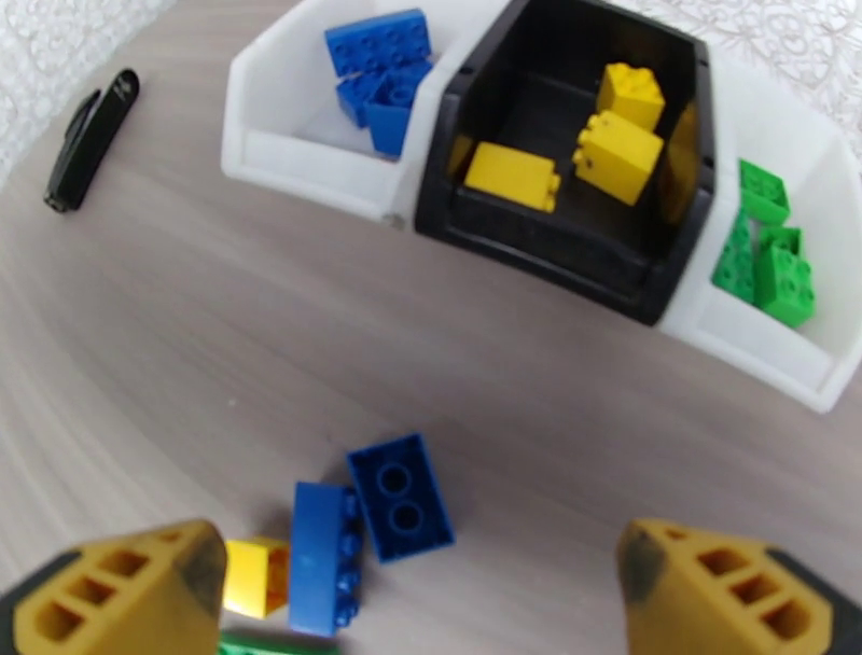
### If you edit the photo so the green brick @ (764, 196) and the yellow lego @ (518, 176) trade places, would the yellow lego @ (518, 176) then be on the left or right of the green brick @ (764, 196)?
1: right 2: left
1

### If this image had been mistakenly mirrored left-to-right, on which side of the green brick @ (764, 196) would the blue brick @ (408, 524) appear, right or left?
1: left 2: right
2

